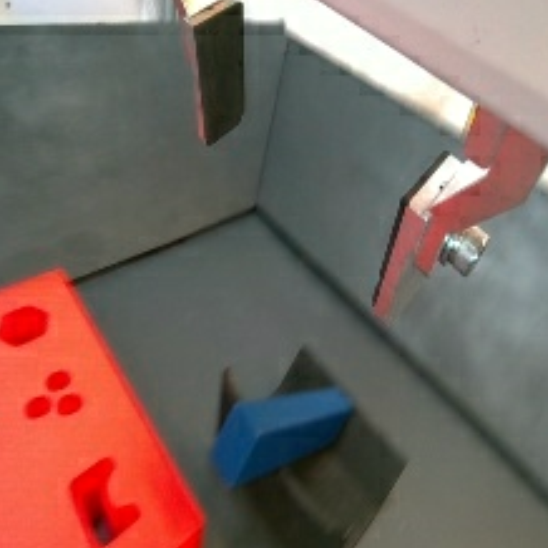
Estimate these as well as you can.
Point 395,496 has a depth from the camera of 34 cm.
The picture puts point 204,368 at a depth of 39 cm.
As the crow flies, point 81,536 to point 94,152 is 32 cm.
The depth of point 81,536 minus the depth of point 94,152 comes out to -21 cm.
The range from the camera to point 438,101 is 55 cm.
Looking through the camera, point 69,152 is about 42 cm away.
